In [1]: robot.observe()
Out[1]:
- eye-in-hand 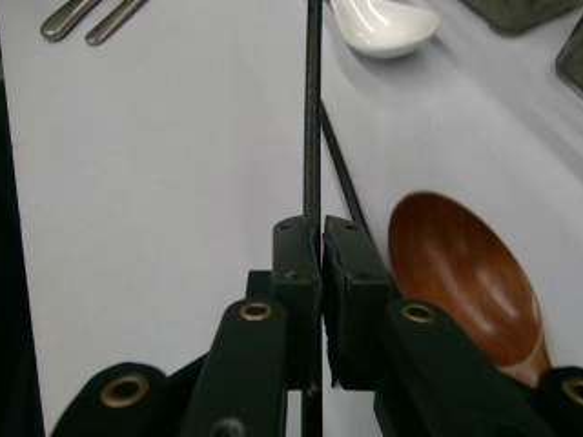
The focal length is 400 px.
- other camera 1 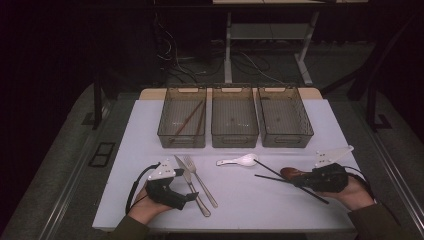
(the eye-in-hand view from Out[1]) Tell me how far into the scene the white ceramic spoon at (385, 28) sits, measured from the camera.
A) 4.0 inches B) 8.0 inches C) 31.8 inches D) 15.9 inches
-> B) 8.0 inches
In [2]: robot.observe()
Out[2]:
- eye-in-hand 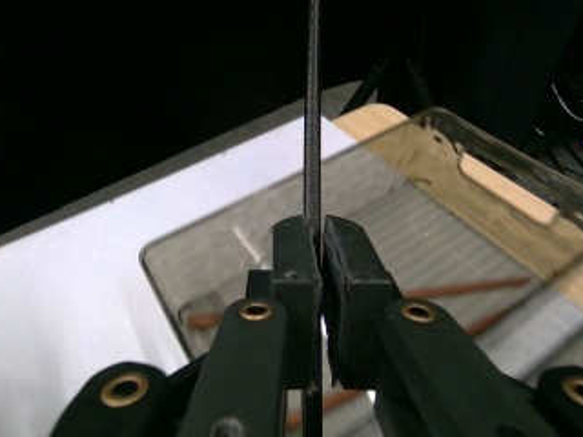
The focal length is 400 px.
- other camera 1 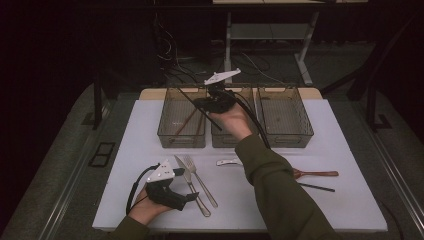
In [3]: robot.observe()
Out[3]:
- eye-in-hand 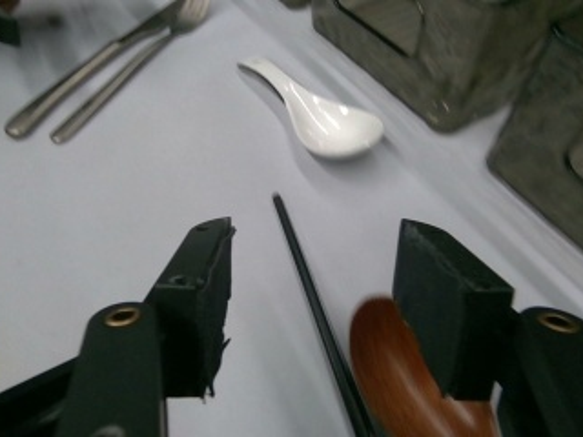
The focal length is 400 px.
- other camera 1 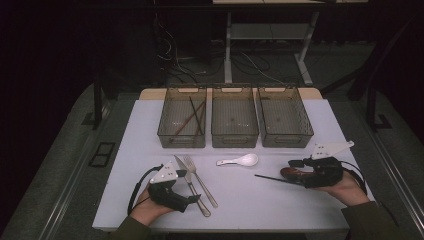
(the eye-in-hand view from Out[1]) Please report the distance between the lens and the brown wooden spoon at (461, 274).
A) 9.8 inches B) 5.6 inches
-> B) 5.6 inches
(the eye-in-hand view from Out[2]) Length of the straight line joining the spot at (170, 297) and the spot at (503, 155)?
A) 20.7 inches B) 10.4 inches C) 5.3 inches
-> B) 10.4 inches
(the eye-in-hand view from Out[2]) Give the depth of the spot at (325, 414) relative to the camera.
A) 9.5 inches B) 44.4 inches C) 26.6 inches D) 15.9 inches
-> A) 9.5 inches
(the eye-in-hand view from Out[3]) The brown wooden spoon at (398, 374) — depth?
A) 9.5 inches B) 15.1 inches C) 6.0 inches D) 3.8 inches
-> C) 6.0 inches
